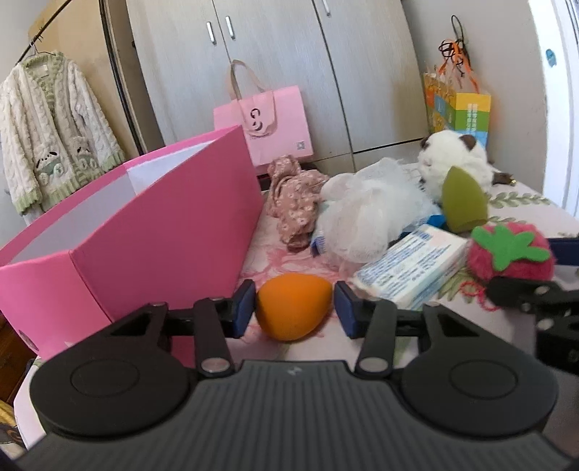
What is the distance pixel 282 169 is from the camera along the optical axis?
262 mm

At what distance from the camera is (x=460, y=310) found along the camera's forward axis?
13.6 centimetres

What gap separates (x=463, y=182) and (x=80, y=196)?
0.404 meters

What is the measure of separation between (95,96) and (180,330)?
4.488ft

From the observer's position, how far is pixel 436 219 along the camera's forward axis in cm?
19.6

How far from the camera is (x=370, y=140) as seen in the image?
0.979 meters

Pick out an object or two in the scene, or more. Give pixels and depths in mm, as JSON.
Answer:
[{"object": "floral cloth", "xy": [294, 199], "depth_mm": 229}, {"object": "orange egg-shaped sponge", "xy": [294, 307], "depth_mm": 138}, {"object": "big pink box", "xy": [145, 235], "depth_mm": 115}]

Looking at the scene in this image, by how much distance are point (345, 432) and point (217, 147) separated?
223mm

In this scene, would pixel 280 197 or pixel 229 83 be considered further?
pixel 229 83

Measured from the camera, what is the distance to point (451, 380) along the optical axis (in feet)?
0.158

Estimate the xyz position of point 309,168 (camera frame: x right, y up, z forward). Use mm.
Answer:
(56, 186, 900)

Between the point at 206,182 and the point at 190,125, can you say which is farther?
the point at 190,125

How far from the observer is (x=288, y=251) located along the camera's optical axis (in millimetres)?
244

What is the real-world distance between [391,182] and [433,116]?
71.3cm

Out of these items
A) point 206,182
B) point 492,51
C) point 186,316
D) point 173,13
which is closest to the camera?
point 186,316

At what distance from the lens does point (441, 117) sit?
2.119ft

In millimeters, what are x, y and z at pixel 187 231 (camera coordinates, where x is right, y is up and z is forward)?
(-63, -5, 155)

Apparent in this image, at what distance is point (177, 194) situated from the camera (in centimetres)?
15.0
